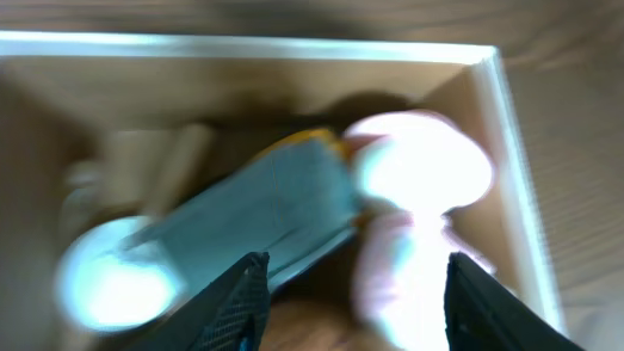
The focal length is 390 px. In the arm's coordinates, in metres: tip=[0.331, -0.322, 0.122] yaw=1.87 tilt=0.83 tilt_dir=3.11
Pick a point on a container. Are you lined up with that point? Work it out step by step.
Container: pixel (65, 87)
Where the gripper would land, going straight down: (295, 269)
Gap right in the image ≈ -0.093 m
Gap up in the image ≈ 0.065 m
Image right, in the arm's axes = (cos(yaw), sin(yaw)) = (cos(1.87), sin(1.87)) = (-0.295, 0.956)
Image up, in the arm's axes = (-sin(yaw), cos(yaw)) = (-0.956, -0.295)
Move = gap right * image right + gap up * image up = -0.093 * (-0.295, 0.956) + 0.065 * (-0.956, -0.295) = (-0.035, -0.108) m
New position = tip + move = (0.331, -0.322) + (-0.035, -0.108) = (0.296, -0.430) m
Length of the move = sqrt((-0.035)^2 + (-0.108)^2) = 0.114 m
Lined up (within 0.02 m)? 0.114 >= 0.02, so no
